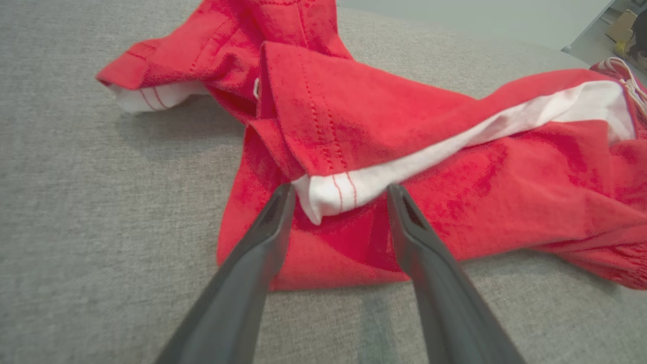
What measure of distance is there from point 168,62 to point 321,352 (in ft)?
0.367

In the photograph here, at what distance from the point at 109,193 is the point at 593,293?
232mm

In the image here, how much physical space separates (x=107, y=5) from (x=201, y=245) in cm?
18.3

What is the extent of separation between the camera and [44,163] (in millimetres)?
101

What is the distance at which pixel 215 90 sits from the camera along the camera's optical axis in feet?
0.375

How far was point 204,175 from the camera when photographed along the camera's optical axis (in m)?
0.114

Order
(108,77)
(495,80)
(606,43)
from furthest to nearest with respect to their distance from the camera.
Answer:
(606,43) → (495,80) → (108,77)

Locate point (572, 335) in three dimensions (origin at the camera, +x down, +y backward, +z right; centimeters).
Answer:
(7.2, -11.8, 11.6)

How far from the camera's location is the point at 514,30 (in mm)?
771

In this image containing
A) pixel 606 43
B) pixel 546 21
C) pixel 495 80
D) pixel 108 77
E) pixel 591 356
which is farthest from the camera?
pixel 606 43

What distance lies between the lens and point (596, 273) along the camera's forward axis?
13.5 centimetres

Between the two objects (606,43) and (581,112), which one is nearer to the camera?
(581,112)

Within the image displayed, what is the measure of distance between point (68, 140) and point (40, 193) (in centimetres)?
2.5

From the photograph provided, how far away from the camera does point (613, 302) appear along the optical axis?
13.4 centimetres

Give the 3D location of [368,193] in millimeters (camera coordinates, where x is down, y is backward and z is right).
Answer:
(4, -95, 16)

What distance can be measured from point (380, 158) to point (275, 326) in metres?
0.068

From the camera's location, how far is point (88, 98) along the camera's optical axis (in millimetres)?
122

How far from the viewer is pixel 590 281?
5.39 inches

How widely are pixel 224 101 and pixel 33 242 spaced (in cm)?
8.2

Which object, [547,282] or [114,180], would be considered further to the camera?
[547,282]

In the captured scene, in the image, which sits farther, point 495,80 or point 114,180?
point 495,80

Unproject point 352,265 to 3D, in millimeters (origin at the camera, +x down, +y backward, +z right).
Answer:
(30, -98, 11)

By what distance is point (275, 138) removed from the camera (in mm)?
95
